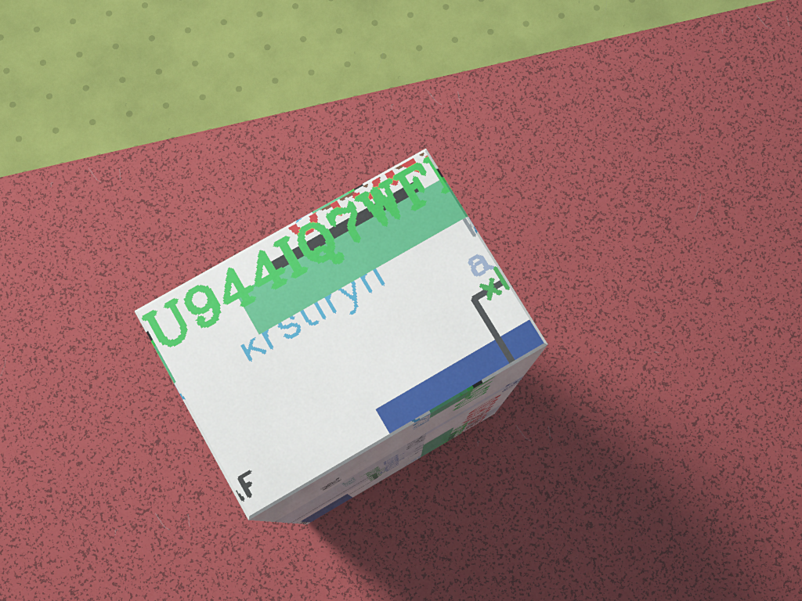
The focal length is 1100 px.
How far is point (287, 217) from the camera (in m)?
0.490
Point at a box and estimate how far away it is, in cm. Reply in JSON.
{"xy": [345, 344], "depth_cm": 29.6}
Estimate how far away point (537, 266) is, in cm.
48.6
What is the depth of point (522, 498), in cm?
46.5
